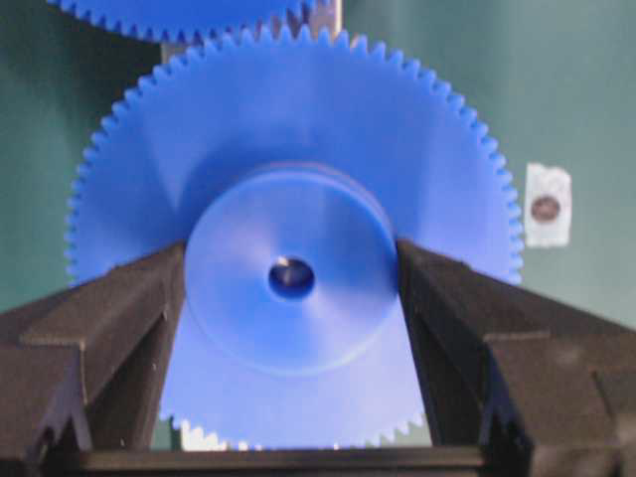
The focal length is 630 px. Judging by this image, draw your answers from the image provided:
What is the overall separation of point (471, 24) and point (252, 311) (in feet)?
0.44

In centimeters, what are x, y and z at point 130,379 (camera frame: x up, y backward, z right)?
(-3.1, -13.4, -3.7)

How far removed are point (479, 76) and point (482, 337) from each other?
15.2 centimetres

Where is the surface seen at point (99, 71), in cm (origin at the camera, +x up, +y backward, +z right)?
(6.0, -23.2, -7.6)

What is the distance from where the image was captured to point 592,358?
0.09m

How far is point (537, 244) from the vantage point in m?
0.24

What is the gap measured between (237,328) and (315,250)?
0.097 ft

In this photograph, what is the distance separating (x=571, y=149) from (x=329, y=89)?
11.9 centimetres

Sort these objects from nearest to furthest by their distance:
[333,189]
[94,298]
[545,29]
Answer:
1. [94,298]
2. [333,189]
3. [545,29]

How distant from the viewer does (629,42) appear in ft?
0.73

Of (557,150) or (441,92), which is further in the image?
(557,150)

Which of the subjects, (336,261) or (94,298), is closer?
(94,298)

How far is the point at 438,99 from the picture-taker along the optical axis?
162 mm

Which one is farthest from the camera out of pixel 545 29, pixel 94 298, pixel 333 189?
pixel 545 29

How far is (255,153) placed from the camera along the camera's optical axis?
163mm

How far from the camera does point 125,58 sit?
230 millimetres

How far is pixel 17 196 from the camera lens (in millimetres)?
245

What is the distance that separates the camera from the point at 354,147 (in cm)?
16.2

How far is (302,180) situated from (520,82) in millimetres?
117

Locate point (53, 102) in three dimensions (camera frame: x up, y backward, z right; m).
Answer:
(0.049, -0.235, -0.095)

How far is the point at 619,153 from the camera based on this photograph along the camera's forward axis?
23.4cm

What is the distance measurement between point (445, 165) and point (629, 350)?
0.08 metres

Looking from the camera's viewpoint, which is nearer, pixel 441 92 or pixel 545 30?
pixel 441 92
